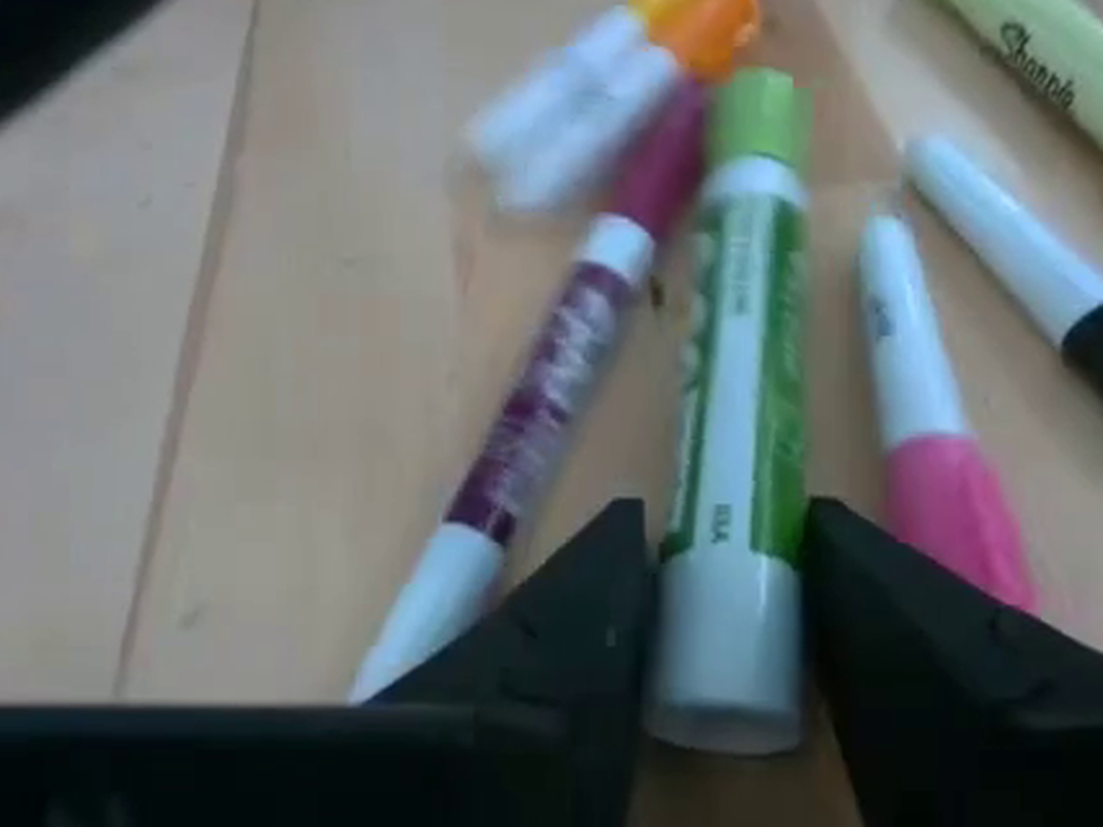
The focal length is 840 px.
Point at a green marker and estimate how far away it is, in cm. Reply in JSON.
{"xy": [732, 414], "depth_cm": 10.5}
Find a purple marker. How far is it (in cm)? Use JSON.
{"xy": [554, 388], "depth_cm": 12.2}
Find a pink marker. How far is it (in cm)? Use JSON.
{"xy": [928, 427], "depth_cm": 11.4}
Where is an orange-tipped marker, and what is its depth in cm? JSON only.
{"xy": [628, 99], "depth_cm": 16.2}
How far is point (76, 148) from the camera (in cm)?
16.1
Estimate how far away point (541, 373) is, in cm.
12.4
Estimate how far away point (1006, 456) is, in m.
0.126
